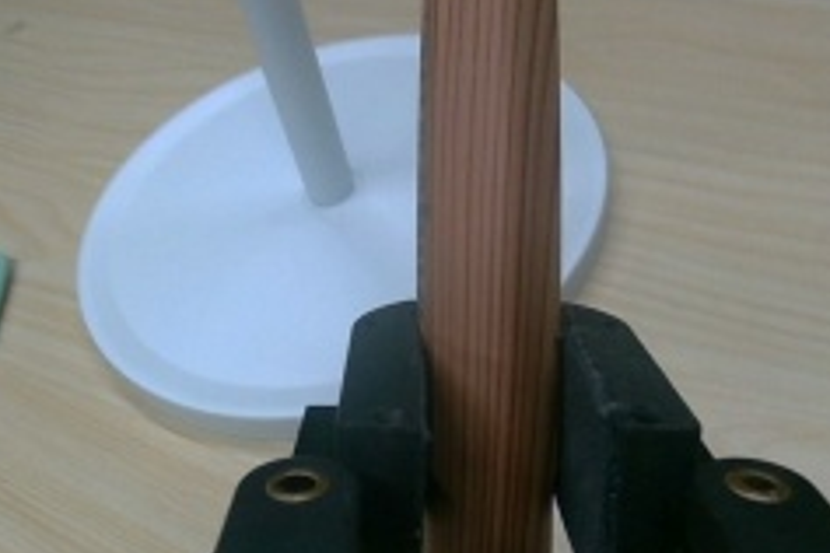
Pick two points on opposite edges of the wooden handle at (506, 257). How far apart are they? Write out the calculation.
Actual size ≈ 1.5 cm
Opposite edges: (422, 257), (558, 257)
Size in the image = 558 - 422 = 136 px
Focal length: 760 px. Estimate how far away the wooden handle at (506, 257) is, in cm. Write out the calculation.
Distance = focal length * actual size / size in the image = 760 * 1.5 / 136 = 8.4 cm
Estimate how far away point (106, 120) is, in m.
0.385
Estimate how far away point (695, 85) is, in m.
0.312
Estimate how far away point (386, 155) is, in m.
0.305
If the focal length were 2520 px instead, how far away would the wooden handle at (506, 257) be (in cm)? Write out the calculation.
Distance = focal length * actual size / size in the image = 2520 * 1.5 / 136 = 27.8 cm
